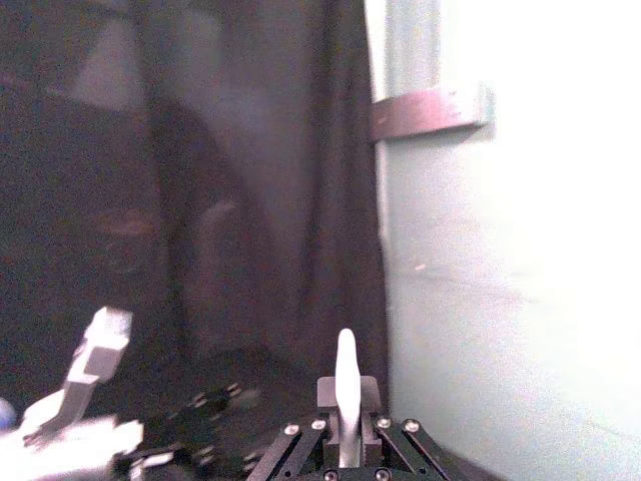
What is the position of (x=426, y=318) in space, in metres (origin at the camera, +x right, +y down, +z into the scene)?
(0.244, 0.177, 0.907)

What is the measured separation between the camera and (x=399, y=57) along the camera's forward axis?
34.58 inches

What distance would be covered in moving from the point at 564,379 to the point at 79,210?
0.919 m

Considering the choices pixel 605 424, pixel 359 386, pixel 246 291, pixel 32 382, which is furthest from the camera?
pixel 246 291

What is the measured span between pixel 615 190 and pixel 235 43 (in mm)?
747

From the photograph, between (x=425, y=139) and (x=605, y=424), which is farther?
(x=425, y=139)

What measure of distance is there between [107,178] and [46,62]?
20.8 centimetres

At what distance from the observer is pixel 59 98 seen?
2.198 ft

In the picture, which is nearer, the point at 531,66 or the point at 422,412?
the point at 531,66

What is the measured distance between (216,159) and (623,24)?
2.377 ft

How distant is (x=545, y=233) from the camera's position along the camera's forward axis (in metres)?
0.694

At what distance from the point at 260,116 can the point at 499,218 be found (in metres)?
0.534

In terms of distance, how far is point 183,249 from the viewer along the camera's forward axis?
81.9 cm

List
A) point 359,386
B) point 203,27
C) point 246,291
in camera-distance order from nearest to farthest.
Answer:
point 359,386
point 203,27
point 246,291

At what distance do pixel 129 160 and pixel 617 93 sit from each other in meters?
0.825

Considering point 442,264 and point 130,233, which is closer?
point 130,233

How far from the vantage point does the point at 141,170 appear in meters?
0.750

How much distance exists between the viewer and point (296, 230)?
91.5cm

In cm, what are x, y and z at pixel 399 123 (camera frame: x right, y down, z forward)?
(17.3, -25.6, 85.9)

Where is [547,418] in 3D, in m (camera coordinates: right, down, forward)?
(0.422, 0.329, 0.724)

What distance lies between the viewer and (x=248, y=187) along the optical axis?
0.864 meters

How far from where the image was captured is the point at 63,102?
0.674 m

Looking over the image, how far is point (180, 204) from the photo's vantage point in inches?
31.56
